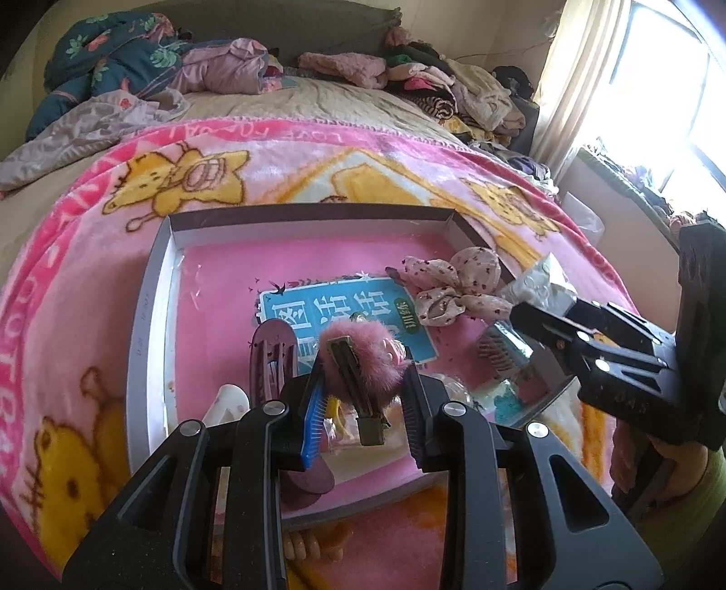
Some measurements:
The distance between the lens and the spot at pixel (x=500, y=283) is 25 cm.
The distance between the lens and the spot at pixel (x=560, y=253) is 40 cm.
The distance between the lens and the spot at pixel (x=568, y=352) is 11 cm.
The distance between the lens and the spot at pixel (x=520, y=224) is 43 cm.
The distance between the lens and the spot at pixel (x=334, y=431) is 14 cm.
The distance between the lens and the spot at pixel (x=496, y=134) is 141 cm.
